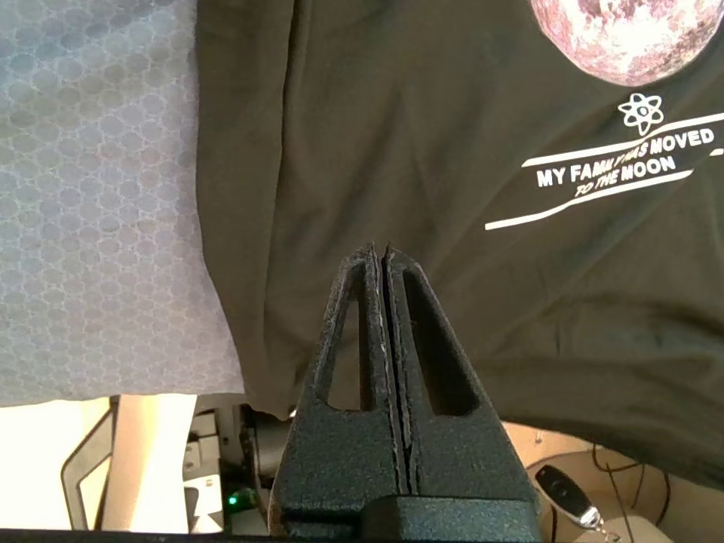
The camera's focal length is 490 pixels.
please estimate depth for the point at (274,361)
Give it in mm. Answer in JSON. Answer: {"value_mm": 212}
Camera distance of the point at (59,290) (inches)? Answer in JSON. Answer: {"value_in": 6.9}
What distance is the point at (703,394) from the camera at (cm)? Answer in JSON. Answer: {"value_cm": 32.7}
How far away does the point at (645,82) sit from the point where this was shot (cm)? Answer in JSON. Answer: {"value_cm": 22.9}
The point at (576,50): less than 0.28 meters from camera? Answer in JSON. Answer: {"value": true}
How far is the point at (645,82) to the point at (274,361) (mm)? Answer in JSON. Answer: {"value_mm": 209}
